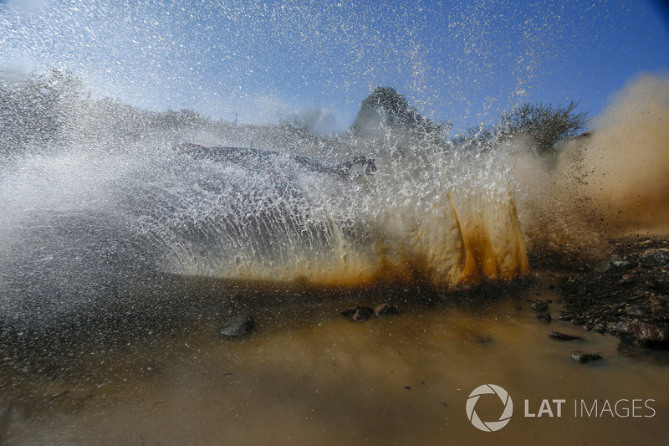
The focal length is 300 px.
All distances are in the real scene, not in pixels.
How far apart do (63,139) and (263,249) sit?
3.94 meters

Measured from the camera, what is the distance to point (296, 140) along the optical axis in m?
6.94

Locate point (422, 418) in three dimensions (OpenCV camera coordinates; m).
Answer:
(0.42, 0.92, 1.40)

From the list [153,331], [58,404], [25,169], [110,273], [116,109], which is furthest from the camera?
[116,109]

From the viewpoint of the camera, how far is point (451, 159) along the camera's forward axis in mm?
3227

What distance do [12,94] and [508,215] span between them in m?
7.75

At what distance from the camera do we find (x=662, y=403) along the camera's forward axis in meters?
1.42

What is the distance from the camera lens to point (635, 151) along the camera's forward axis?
19.9ft

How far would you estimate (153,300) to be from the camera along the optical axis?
110 inches

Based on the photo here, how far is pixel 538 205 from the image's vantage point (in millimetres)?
5059

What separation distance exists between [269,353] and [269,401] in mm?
508

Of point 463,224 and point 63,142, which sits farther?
point 63,142

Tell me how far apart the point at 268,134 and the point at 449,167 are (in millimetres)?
8909

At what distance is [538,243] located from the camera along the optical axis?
4.43 meters

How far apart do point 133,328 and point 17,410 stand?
0.87m

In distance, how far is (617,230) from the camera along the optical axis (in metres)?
4.74

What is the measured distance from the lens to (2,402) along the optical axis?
1.56 meters

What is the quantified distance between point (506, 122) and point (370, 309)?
130 inches

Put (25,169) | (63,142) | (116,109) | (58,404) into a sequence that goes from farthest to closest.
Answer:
(116,109)
(63,142)
(25,169)
(58,404)

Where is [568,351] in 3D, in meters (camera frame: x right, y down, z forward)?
(1.55, 0.85, 1.97)

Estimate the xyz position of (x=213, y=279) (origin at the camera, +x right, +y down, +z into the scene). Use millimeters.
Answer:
(-1261, 593, 3100)

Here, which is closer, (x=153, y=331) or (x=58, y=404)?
(x=58, y=404)

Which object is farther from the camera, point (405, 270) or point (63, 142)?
point (63, 142)
